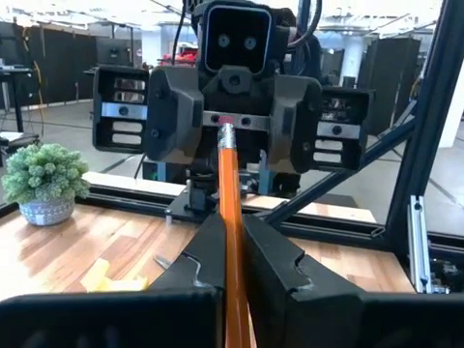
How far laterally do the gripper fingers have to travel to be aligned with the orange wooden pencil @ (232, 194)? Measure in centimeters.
left 0.3 cm

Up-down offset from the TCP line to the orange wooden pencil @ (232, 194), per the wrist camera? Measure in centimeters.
up 1.2 cm

